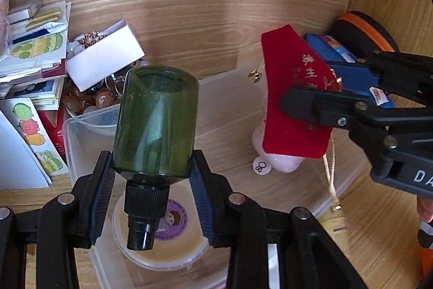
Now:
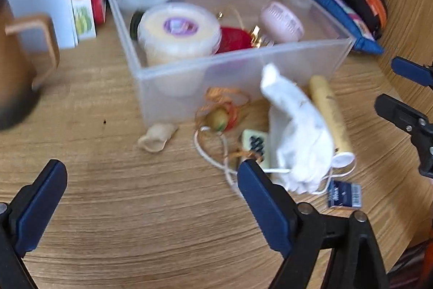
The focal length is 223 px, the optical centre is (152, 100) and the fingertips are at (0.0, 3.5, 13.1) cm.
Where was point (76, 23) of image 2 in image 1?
[43, 165]
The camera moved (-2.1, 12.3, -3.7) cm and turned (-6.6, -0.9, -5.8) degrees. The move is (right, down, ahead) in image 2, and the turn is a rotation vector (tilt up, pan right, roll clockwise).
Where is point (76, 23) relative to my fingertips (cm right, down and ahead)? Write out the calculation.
Match in image 1: (43, 165)
Lens distortion: too large to triangulate
Depth by eye ≈ 24.6 cm
Right of the camera ≈ -9.2 cm
Down from the camera ≈ -9.3 cm
From the fingertips = (right, down, depth) - fingertips = (-9.2, -9.3, 24.6) - (0.0, 3.5, 13.1) = (-9.2, -12.8, 11.5) cm
Would closing now pinch that exact spot? no
